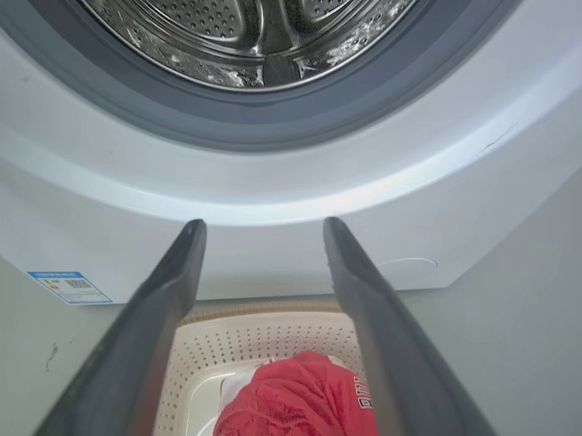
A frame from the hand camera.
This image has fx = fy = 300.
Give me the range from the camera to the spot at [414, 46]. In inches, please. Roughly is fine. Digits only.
8
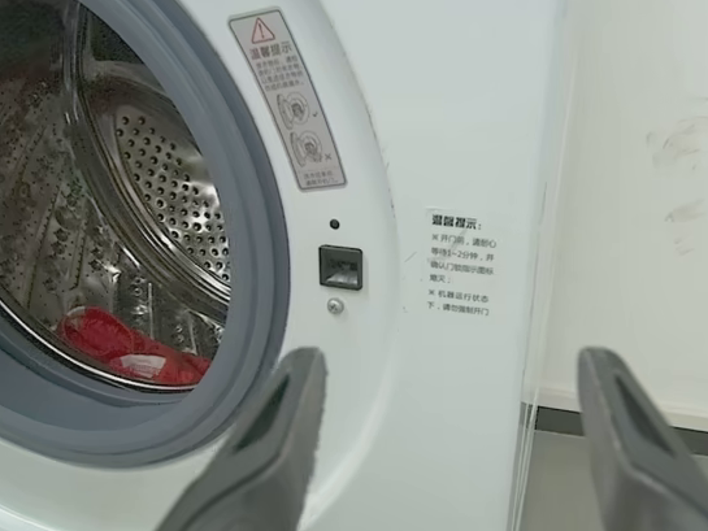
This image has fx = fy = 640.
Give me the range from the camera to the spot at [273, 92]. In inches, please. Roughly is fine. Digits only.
12
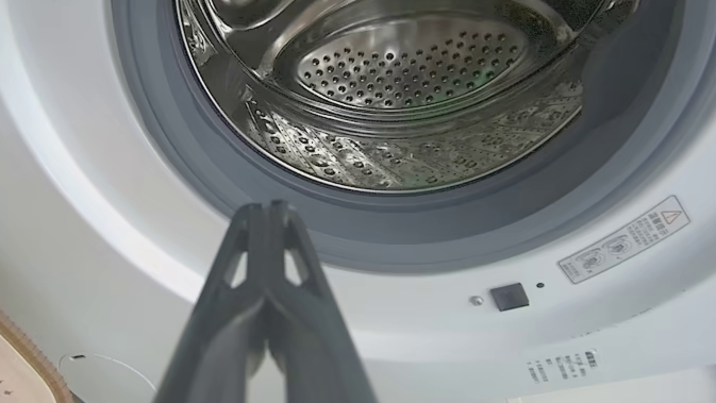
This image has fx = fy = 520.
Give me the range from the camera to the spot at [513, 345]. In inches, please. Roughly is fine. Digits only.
16
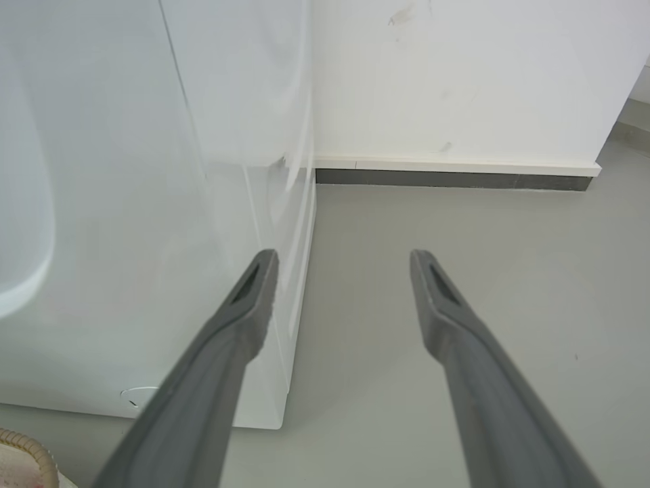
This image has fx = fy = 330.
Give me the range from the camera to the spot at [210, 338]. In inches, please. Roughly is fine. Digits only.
3
